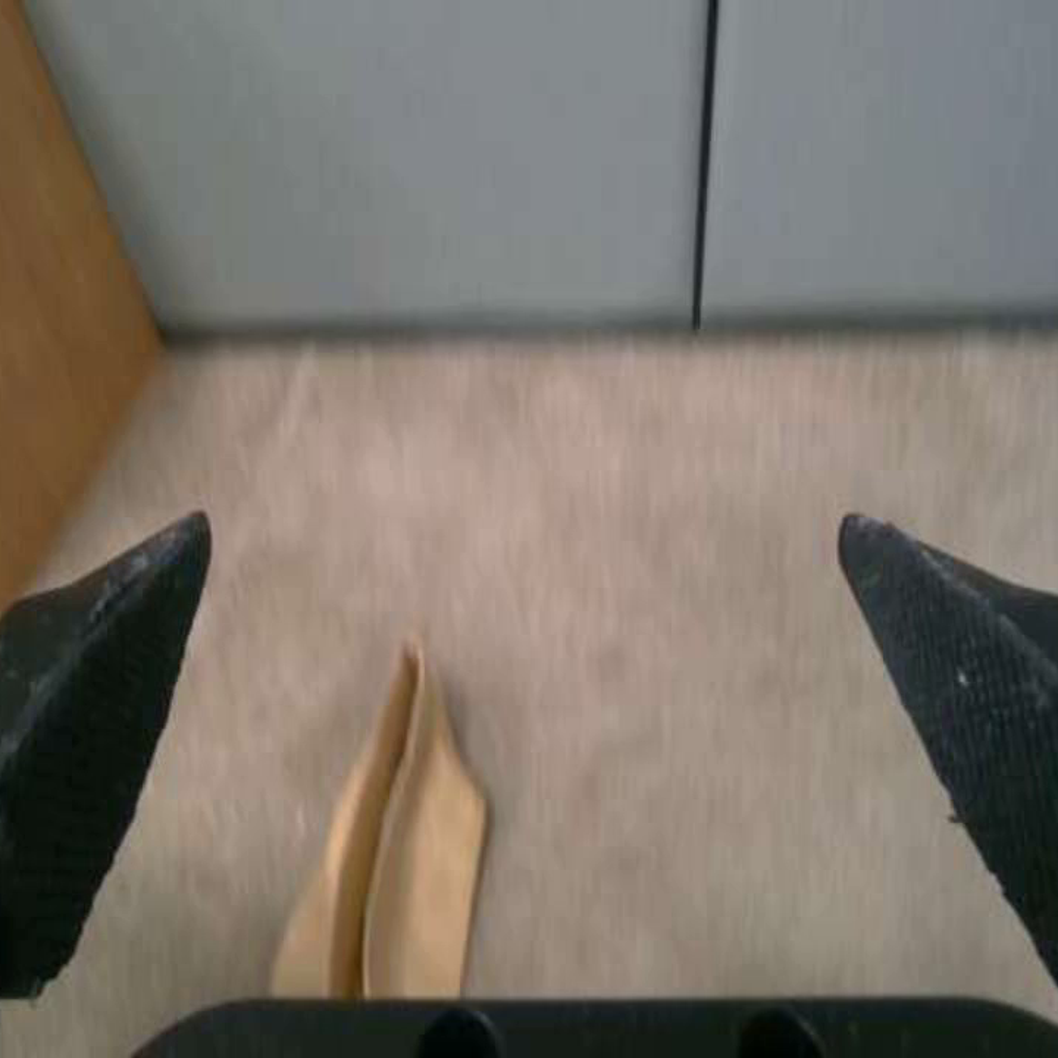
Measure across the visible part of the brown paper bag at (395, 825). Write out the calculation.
Real size ≈ 8.8 cm
Edges: (333, 814), (485, 842)
Size in the image = √((485 - 333)² + (842 - 814)²) = 155 px
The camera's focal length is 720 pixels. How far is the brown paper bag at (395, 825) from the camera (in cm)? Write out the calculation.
Distance = focal length · real size / size in the image = 720 · 8.8 / 155 = 40.9 cm
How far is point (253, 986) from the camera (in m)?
0.406
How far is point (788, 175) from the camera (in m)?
0.512
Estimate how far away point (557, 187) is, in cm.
56.6
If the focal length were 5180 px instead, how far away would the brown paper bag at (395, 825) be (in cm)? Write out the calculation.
Distance = focal length · real size / size in the image = 5180 · 8.8 / 155 = 294.1 cm
